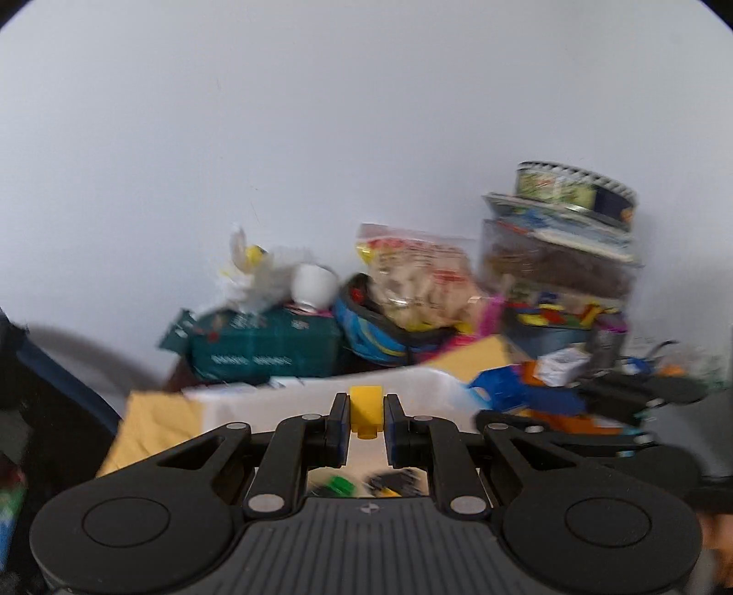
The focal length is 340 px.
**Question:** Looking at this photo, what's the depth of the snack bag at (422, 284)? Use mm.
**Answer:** about 582 millimeters

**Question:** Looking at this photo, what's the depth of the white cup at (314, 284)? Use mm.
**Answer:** about 592 millimeters

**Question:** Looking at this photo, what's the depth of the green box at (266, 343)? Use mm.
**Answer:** about 535 millimeters

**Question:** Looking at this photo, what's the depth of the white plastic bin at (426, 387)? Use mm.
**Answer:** about 372 millimeters

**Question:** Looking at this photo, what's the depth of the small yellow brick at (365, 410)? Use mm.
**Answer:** about 134 millimeters

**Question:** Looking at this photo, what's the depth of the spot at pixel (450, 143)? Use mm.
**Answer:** about 628 millimeters

